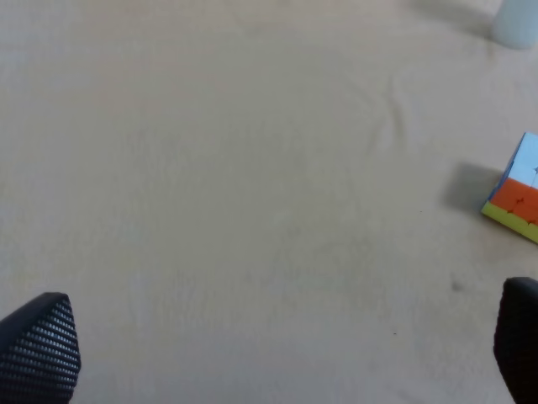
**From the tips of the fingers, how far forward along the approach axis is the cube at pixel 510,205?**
Looks like 27.2 centimetres.

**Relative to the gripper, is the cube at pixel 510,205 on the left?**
no

